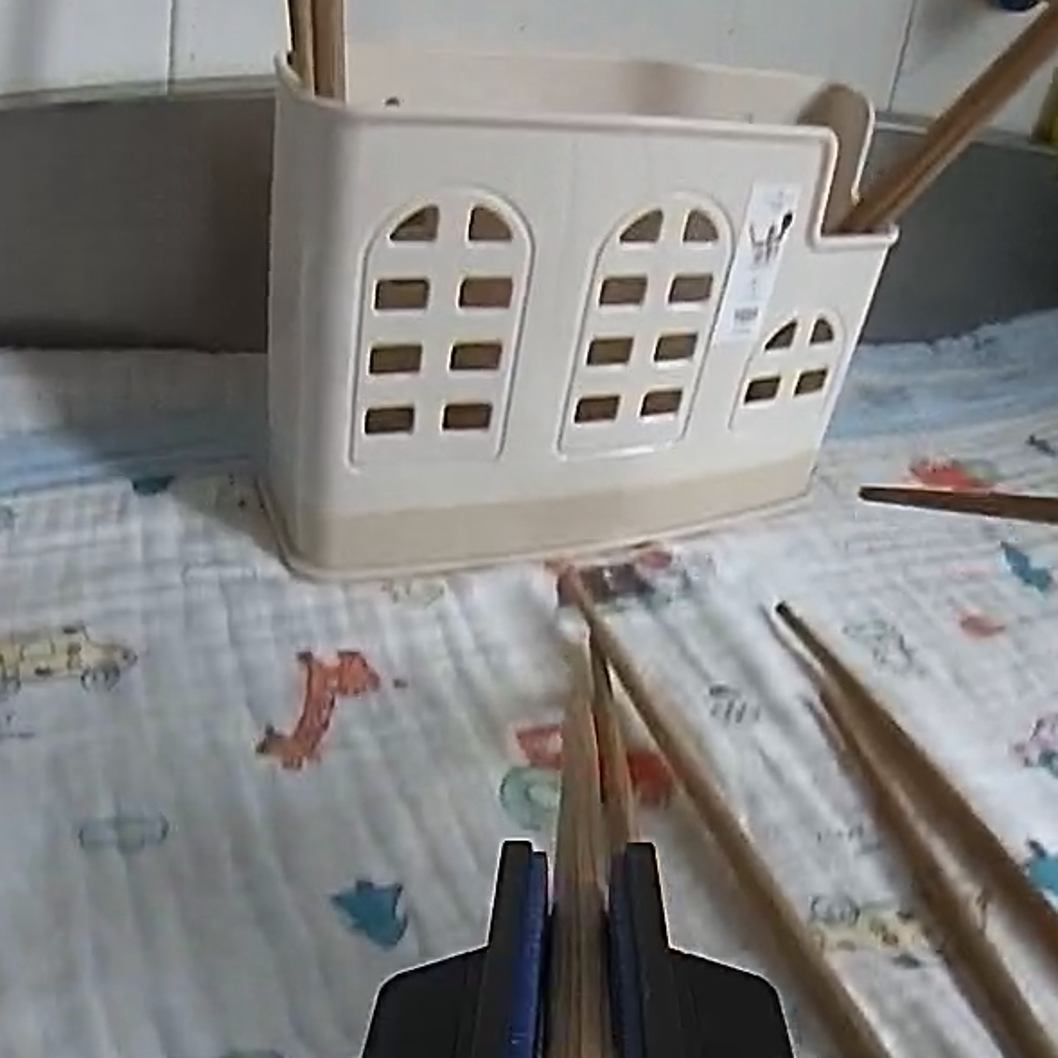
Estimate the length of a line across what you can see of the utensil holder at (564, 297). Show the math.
True size ≈ 15.7 cm
Opposite edges: (576, 552), (587, 58)
Size in the image = √((587 - 576)² + (552 - 58)²) = 494 px
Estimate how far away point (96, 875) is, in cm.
22.6
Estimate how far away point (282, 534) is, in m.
0.33
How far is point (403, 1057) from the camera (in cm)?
8.8
